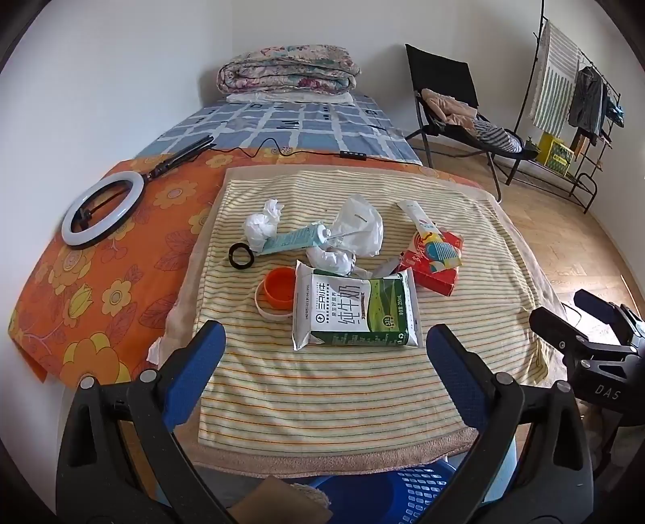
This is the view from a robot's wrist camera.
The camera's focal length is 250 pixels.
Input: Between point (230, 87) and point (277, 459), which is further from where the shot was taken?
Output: point (230, 87)
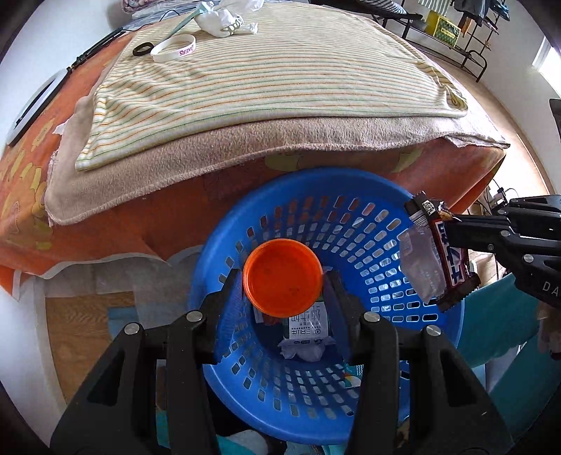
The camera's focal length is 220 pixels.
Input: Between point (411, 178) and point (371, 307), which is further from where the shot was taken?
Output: point (371, 307)
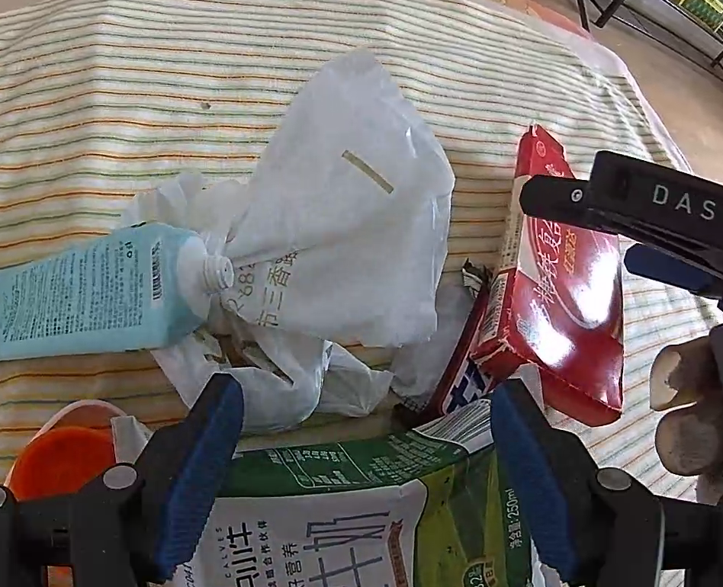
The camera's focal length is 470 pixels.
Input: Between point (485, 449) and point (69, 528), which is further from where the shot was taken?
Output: point (485, 449)
